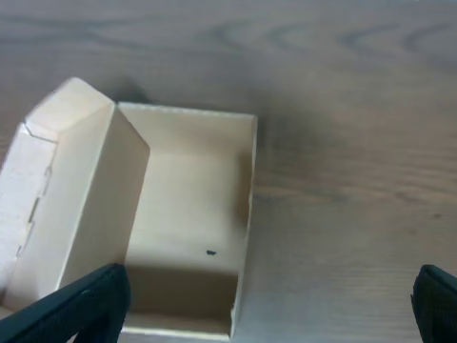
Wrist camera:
What is the depth gap between the gripper fingertips and the box seen at (124, 189), along the approach direction only (centimetres)? Number only.
=> 21.1
left or right of the jaws: the box seen at (124, 189)
=> left
